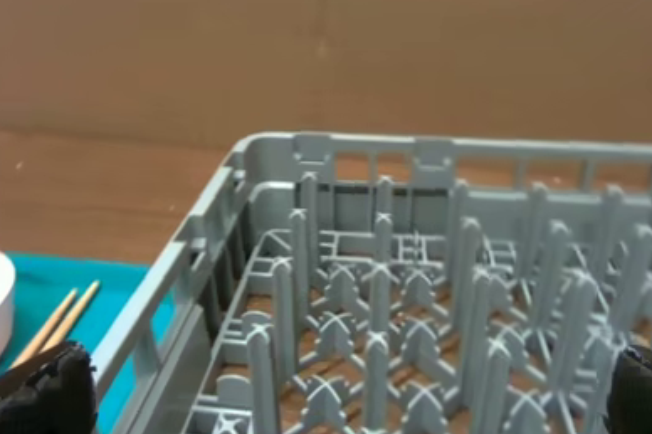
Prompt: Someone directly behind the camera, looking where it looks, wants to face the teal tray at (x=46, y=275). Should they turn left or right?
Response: Left.

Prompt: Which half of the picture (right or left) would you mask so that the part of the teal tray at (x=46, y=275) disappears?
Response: Left.

